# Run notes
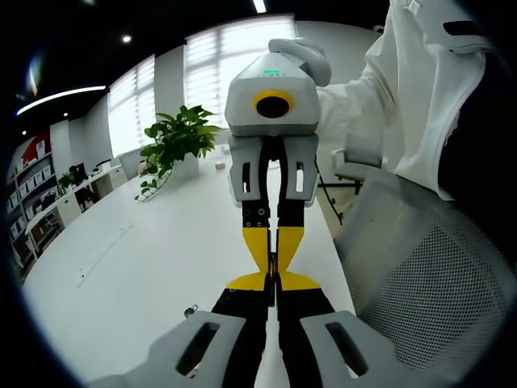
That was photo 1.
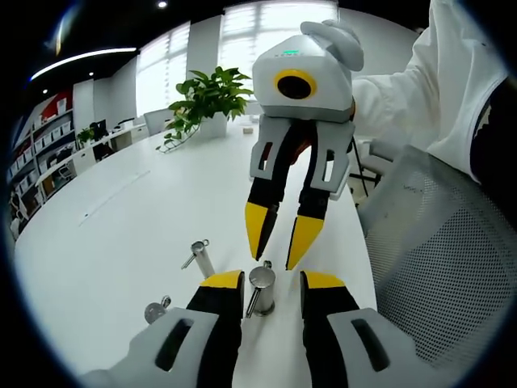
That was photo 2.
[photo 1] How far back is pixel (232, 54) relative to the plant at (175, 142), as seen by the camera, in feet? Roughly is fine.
around 4 ft
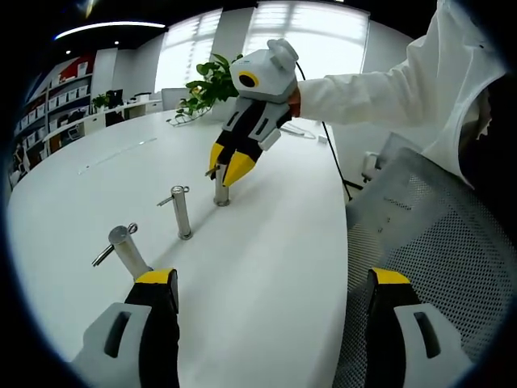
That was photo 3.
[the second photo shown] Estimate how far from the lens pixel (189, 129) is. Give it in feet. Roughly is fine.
around 2 ft
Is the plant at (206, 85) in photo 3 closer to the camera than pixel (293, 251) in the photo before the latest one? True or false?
false
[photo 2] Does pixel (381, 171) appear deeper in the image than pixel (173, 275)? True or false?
true
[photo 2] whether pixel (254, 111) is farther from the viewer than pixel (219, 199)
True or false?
true
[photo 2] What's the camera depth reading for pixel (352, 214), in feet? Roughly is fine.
around 1 ft
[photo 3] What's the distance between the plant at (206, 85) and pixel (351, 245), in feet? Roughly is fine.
around 3 ft
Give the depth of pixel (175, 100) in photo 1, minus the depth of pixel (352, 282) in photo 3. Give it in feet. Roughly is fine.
6 ft
